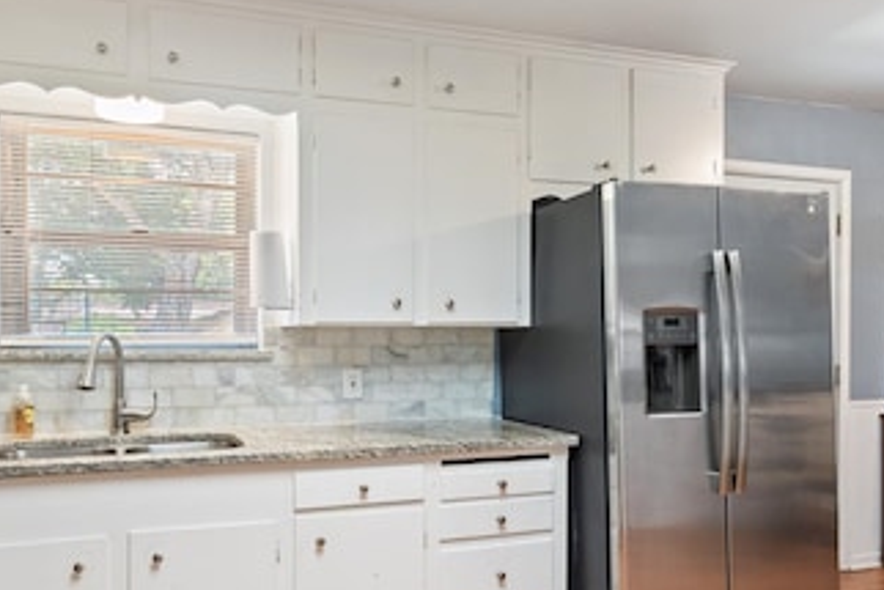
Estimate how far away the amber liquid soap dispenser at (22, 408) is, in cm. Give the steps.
Edges: (22, 384), (21, 439)
Real span ≈ 19.4 cm
Apparent span = √((22 - 21)² + (439 - 384)²) = 55 px
Focal length ≈ 800 px
Distance = focal length · real span / apparent span = 800 · 19.4 / 55 = 282.2 cm
